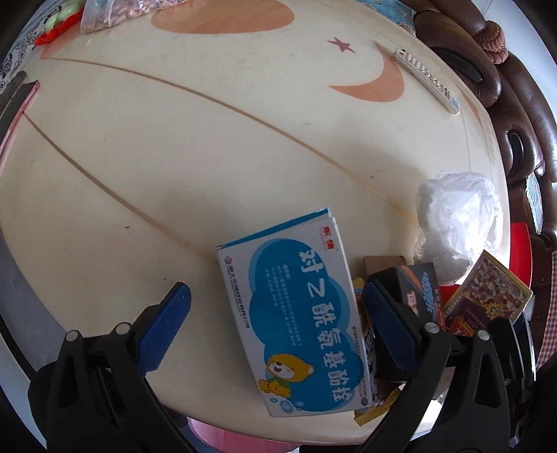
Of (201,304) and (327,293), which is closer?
(327,293)

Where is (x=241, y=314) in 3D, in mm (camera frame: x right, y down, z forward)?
(-19, 46, 101)

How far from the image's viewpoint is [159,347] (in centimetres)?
6.9

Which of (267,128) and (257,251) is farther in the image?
(267,128)

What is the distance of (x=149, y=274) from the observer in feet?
0.368

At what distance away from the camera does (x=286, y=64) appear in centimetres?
16.7

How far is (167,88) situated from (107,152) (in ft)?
0.237

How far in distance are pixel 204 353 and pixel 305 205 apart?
0.387ft

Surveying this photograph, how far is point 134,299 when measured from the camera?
0.349 ft

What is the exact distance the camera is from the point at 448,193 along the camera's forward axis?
12.8cm

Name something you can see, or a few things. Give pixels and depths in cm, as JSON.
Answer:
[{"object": "table", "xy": [174, 167], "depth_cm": 12.7}, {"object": "medicine box", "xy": [299, 314], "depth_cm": 9.2}]

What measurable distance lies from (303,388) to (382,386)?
0.167ft

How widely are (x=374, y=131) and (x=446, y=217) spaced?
0.331ft

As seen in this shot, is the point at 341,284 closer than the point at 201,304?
Yes

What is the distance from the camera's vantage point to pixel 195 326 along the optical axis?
0.113 metres

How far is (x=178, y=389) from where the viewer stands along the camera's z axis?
0.328 feet

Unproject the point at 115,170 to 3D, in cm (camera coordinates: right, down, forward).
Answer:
(-11.7, -3.9, 11.7)

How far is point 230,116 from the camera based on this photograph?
0.143 meters
